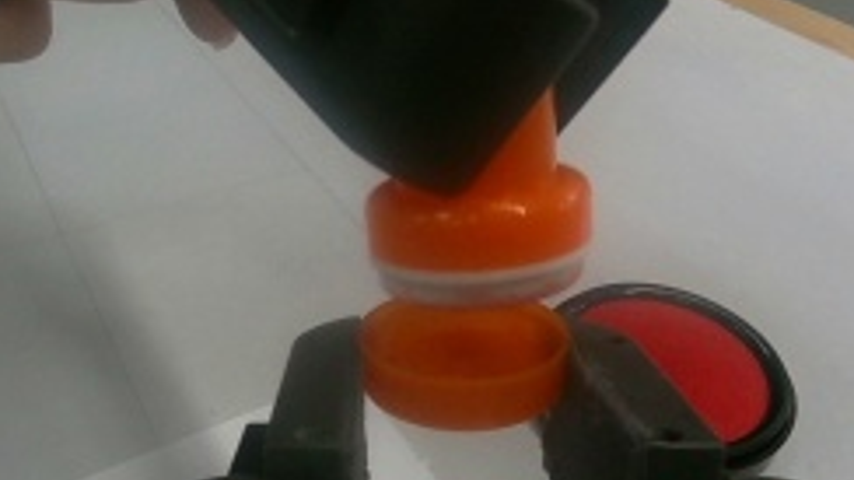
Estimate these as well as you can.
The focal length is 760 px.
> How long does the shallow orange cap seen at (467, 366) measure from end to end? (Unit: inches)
about 0.9 in
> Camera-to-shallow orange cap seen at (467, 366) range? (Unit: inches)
about 3.3 in
